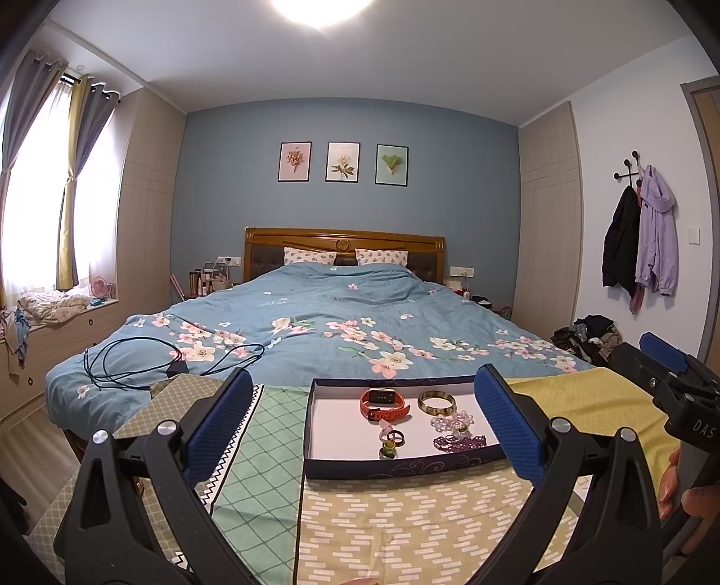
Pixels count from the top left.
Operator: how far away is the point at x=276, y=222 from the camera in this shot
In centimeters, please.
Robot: Estimated at 243.0 centimeters.
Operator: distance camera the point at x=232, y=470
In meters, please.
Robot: Around 0.229 meters.
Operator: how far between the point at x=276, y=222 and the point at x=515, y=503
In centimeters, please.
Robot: I get 258.2 centimeters.
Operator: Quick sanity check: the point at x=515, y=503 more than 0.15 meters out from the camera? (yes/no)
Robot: Yes
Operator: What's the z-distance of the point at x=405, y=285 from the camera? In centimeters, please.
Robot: 196.8 centimeters or so.
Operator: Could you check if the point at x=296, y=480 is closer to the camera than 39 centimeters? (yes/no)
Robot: Yes
